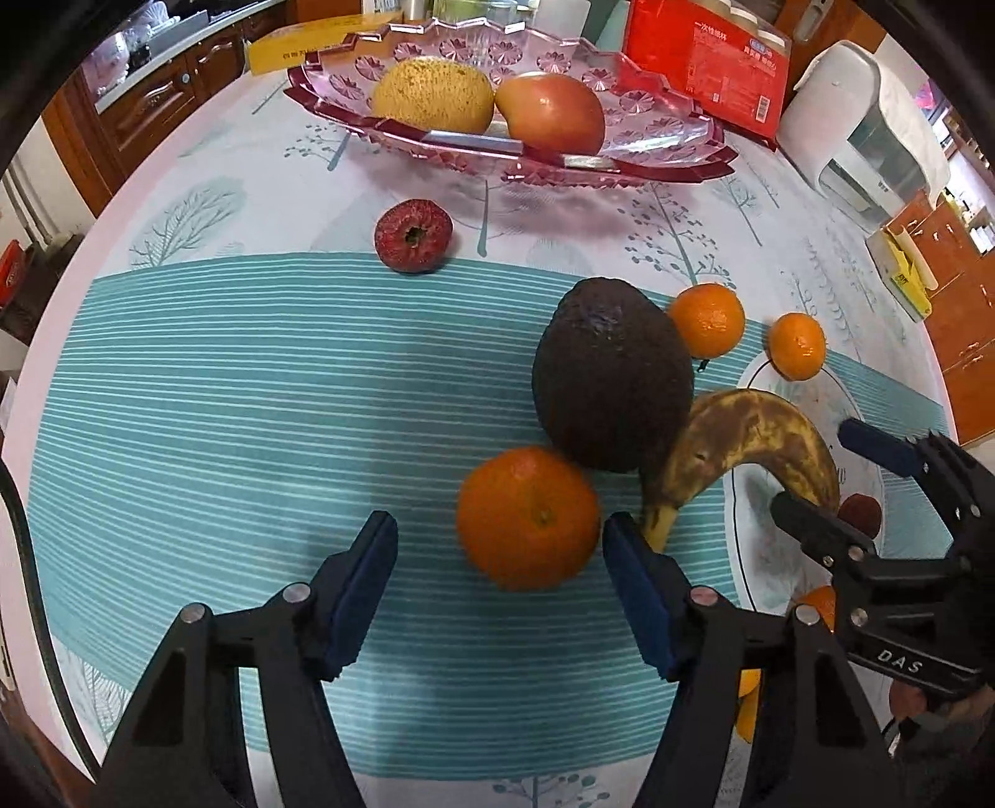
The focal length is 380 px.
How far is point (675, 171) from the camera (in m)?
0.124
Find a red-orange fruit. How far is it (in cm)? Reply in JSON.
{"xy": [551, 115], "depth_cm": 15.3}
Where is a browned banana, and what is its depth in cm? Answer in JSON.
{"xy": [746, 448], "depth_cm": 13.5}
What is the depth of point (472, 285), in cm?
16.9
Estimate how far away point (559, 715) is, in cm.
11.5
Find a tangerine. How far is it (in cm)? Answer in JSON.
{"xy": [529, 516], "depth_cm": 10.3}
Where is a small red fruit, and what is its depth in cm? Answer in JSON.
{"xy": [413, 236], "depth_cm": 14.7}
